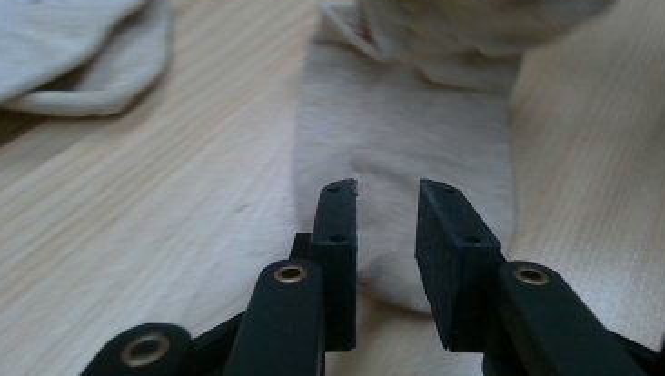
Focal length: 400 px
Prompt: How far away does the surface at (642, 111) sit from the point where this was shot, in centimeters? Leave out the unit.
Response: 16.4

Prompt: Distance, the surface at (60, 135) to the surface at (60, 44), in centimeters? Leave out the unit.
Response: 3.5

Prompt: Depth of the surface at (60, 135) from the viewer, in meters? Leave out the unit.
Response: 0.157

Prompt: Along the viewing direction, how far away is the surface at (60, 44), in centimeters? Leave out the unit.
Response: 15.6

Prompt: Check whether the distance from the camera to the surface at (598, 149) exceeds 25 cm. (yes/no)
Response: No

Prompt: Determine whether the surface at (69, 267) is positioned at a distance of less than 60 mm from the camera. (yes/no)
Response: No

